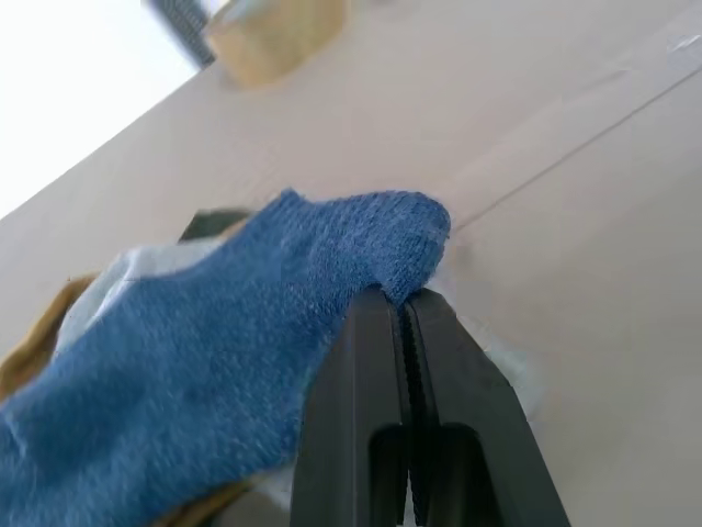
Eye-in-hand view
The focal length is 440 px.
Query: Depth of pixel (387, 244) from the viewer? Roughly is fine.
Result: That's 10 cm.
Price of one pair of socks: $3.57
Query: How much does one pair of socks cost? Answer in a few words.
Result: $3.57 per pair
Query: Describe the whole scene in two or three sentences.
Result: My dark gripper is at the bottom of the view, with its tips at a fuzzy blue piece of fabric. Other cloth items in white, mustard and dark green lie behind it on a pale surface with a seam running across it. A blurry tan roll of tape sits near the top, and the upper left corner is bright white.
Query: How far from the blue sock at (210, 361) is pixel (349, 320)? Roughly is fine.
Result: roughly 7 cm
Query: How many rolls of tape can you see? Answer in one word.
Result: One
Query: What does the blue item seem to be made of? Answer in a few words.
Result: Soft, fuzzy knitted fabric
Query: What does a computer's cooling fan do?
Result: It moves air through the computer to carry heat away from its parts.
